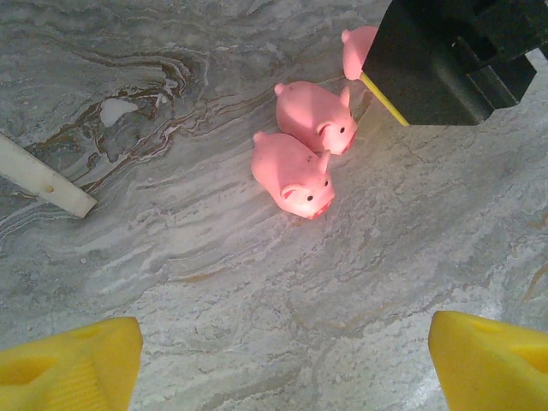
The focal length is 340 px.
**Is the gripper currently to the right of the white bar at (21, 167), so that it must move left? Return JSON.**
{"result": true}

